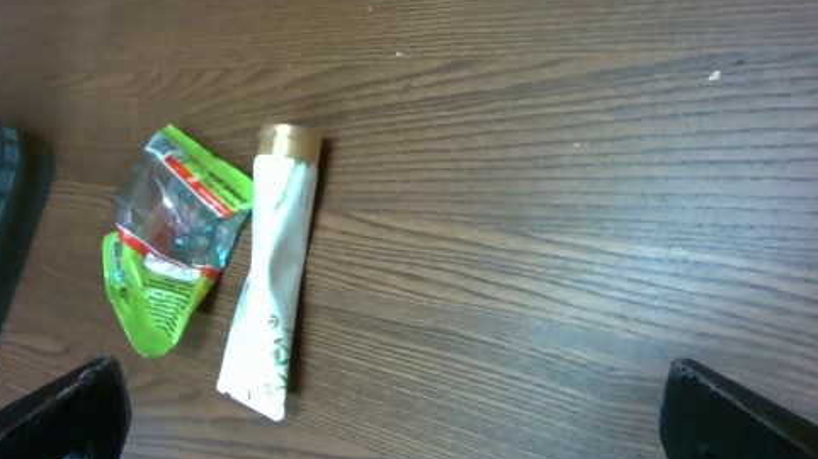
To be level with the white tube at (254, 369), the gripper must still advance 23.5 cm.
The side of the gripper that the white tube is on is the left.
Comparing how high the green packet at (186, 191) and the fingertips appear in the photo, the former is higher.
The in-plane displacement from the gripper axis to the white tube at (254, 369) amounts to 10.1 cm left and 21.5 cm down.
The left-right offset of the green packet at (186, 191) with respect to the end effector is 17.4 cm left.
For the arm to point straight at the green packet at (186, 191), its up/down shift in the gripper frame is 12.4 cm down.
